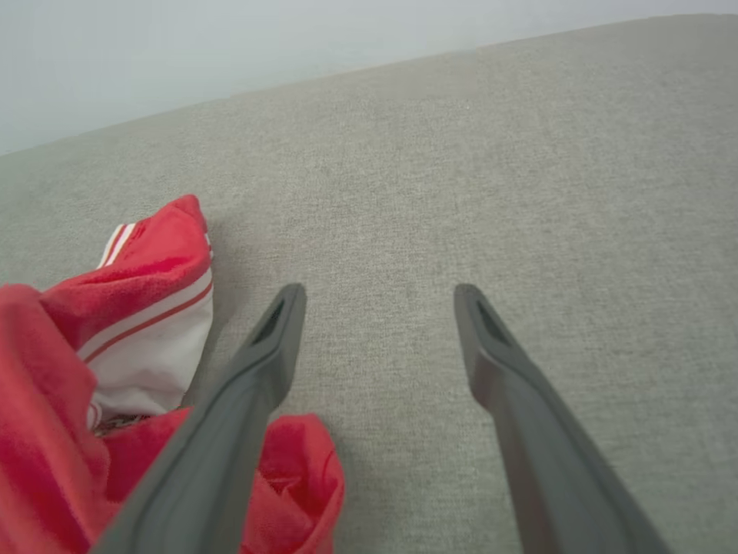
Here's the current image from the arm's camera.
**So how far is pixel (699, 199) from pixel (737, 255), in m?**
0.037

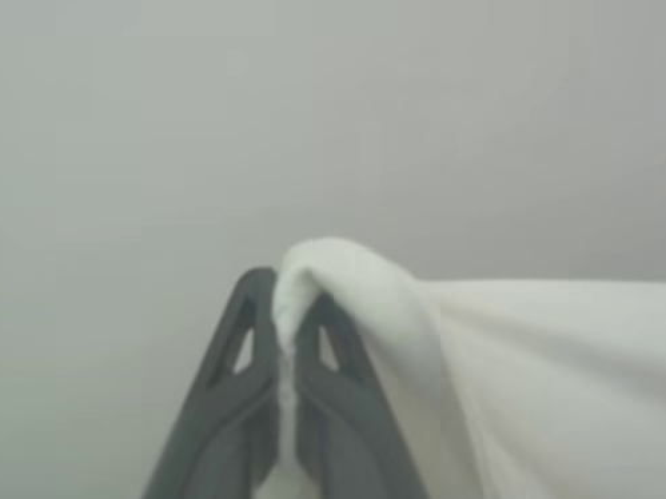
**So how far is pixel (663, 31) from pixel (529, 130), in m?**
0.093

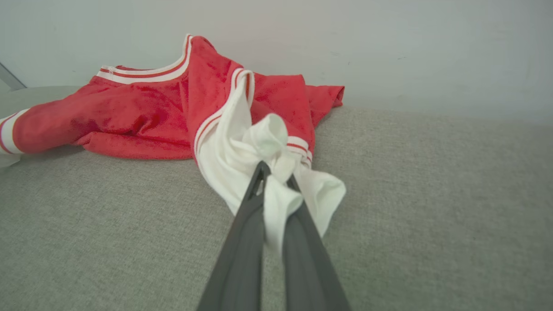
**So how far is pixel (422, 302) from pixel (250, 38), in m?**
0.363

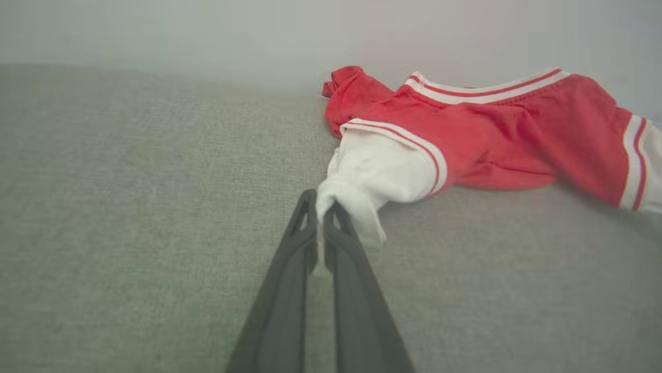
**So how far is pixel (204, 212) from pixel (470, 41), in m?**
0.389

